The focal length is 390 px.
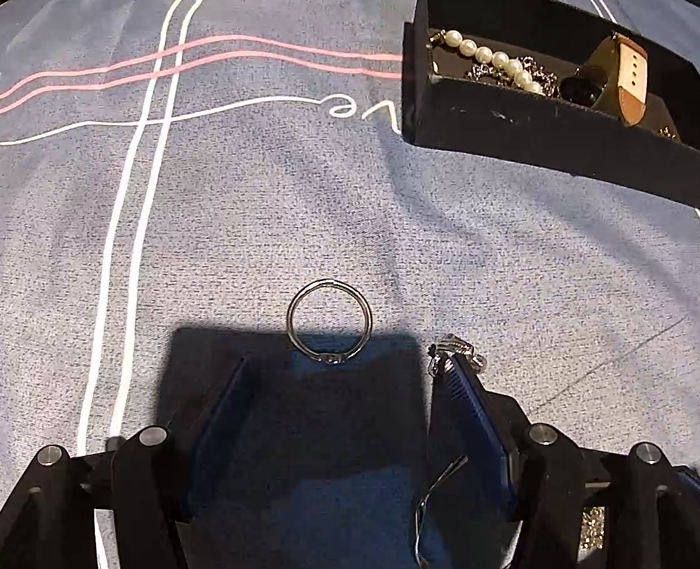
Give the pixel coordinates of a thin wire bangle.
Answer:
[445, 534]

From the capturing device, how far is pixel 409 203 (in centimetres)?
14.4

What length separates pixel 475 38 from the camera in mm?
180

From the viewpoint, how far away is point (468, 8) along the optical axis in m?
0.162

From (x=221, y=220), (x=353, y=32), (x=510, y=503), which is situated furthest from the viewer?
(x=353, y=32)

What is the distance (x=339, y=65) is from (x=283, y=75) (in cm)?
2.8

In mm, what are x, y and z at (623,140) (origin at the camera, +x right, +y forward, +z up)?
(119, 126, 60)

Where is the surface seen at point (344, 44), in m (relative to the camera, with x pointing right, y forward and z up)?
(-0.003, 0.167, 0.121)

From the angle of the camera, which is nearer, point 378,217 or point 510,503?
point 510,503

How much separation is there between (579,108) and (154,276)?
173mm

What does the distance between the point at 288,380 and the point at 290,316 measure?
0.070 ft

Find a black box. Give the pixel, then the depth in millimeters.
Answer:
[557,133], 133 millimeters

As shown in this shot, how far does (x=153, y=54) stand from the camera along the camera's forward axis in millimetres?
157

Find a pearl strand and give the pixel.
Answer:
[488, 59]

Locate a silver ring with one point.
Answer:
(330, 319)

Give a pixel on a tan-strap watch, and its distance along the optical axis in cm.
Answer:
[629, 80], 11.3 cm

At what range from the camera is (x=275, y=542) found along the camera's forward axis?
4.01 inches

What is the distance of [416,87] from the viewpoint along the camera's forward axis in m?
0.148

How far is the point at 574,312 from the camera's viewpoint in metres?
0.134

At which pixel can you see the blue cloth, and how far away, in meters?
(288, 189), 0.142 meters

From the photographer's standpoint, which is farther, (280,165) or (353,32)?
(353,32)

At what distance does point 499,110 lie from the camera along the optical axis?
12.8 cm

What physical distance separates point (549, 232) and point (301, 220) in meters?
0.102
